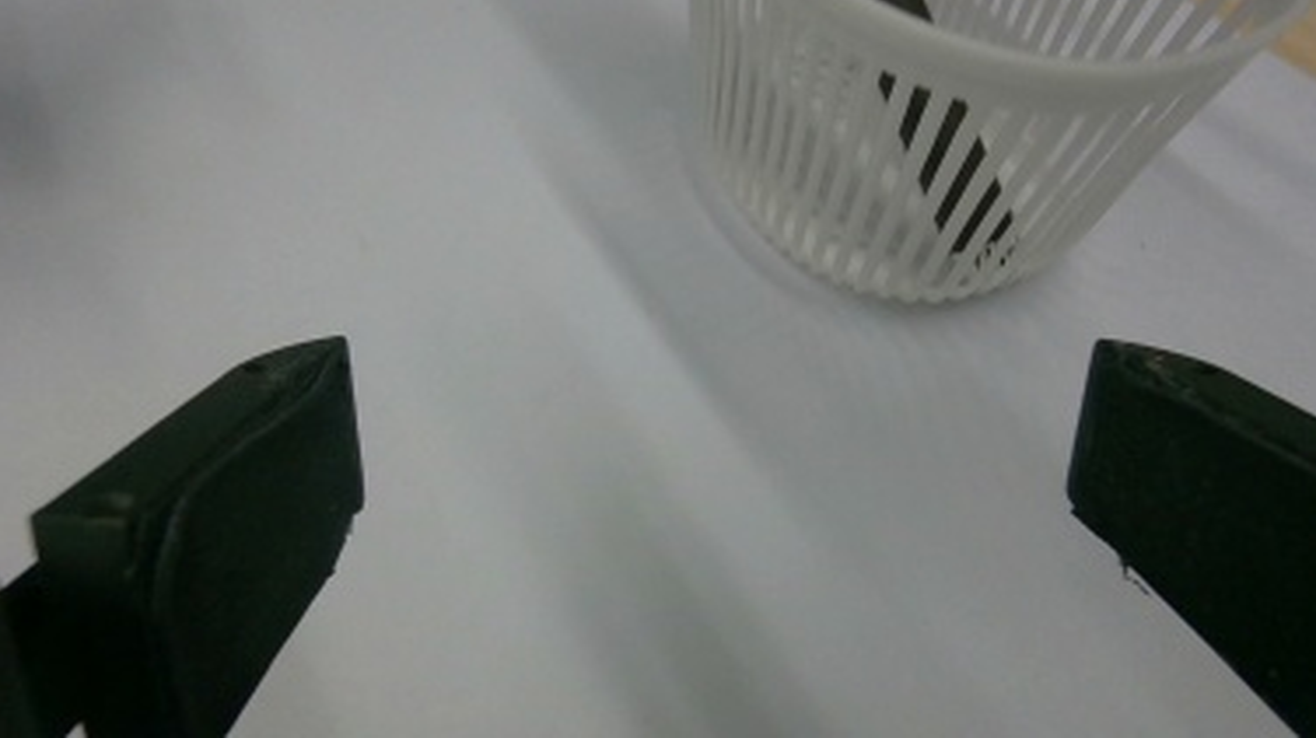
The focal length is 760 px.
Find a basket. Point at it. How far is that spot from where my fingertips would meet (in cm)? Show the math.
Where the fingertips would meet: at (709, 361), depth ~ 11.2 cm
Basket: at (925, 148), depth ~ 16.1 cm
Forward = object depth - fingertip depth = 16.1 - 11.2 = 4.9 cm
Right of the fingertips ~ 5.0 cm
Down from the fingertips ~ -4.2 cm
Distance = sqrt(forward**2 + right**2 + down**2) = sqrt(4.9**2 + 5.0**2 + (-4.2)**2) = 8.2 cm
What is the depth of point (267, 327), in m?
0.22
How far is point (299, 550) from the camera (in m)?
0.08
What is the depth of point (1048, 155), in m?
0.15
